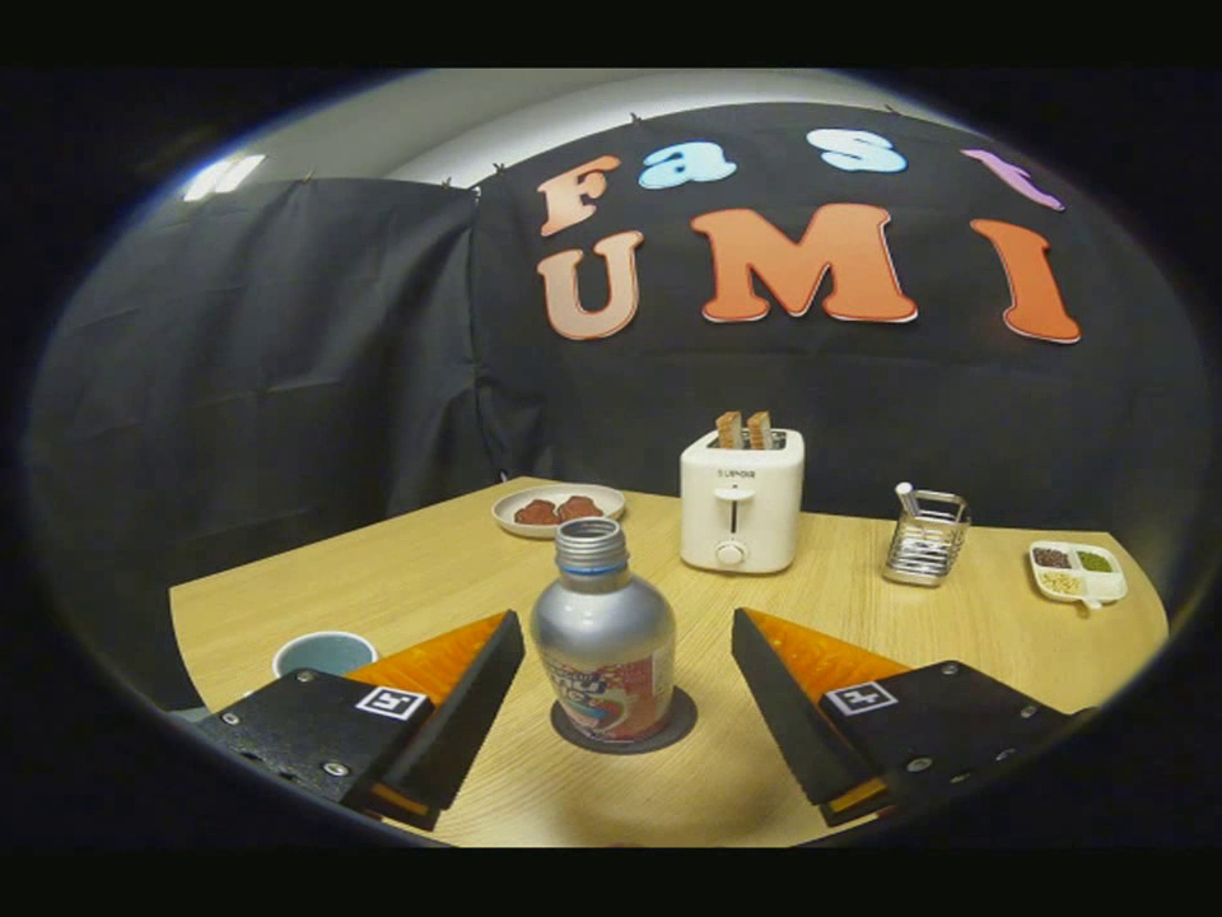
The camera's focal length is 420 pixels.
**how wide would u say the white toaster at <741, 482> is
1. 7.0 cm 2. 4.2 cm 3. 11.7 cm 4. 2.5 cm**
3.

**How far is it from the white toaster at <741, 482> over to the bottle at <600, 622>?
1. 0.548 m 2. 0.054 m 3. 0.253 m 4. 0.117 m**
3.

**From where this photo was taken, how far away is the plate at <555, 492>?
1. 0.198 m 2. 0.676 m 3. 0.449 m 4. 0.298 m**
2.

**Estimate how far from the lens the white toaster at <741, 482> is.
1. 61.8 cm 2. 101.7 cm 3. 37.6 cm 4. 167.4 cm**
3.

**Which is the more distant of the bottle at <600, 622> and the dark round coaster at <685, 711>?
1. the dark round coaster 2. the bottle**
1.

